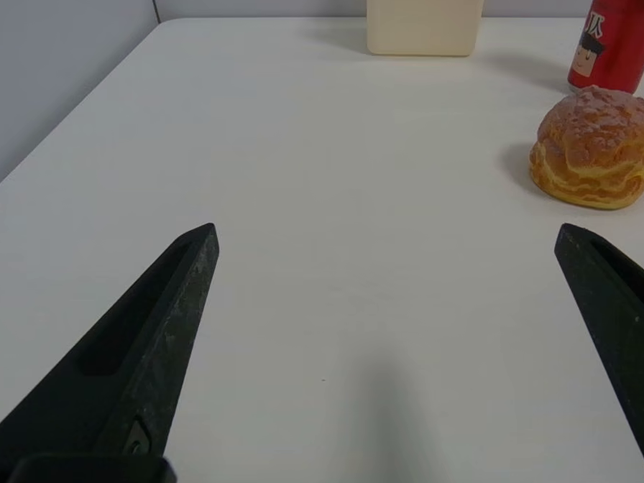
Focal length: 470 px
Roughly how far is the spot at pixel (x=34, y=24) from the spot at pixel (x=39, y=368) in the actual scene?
Looks like 29.0 cm.
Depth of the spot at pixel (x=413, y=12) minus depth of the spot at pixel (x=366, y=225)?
Around 16.6 cm, I think.
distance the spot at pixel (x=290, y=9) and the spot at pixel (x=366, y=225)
Roughly 42.2 cm.
